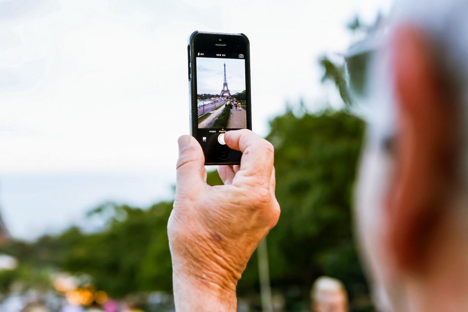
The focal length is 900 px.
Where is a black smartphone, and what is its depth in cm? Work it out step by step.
Location: (219, 91)
Edges: (219, 34), (219, 164)
Span in the image = 164 - 34 = 130 px
True span ≈ 12.3 cm
Depth = focal length · true span / span in the image = 900 · 12.3 / 130 = 85.2 cm
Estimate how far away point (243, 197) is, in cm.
68.6
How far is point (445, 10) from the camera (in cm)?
39.7
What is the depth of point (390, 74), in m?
0.400
